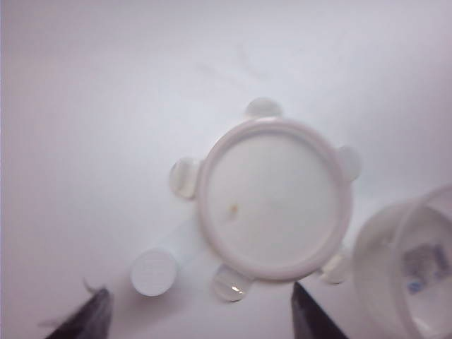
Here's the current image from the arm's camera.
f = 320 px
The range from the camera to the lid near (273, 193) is 32.0 cm.
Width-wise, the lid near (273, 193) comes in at 15.8 cm.
